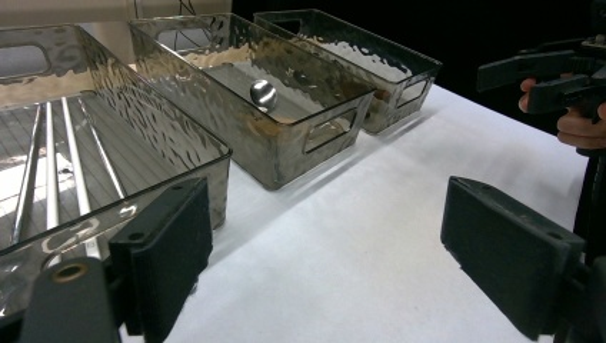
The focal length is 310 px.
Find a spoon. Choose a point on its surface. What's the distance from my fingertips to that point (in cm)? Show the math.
Where the fingertips would meet: pixel (329, 192), depth ≈ 11.4 cm
Spoon: pixel (263, 95), depth ≈ 39.6 cm
Forward = object depth - fingertip depth = 39.6 - 11.4 = 28.2 cm
Right of the fingertips ≈ -6.0 cm
Down from the fingertips ≈ -10.5 cm
Straight-line distance = sqrt(forward^2 + right^2 + down^2) = sqrt(28.2^2 + (-6.0)^2 + (-10.5)^2) = 30.7 cm
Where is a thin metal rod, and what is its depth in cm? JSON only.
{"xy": [27, 183], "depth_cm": 24.6}
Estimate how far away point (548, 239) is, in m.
0.061
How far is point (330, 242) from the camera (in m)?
0.265
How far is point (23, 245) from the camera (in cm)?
13.6
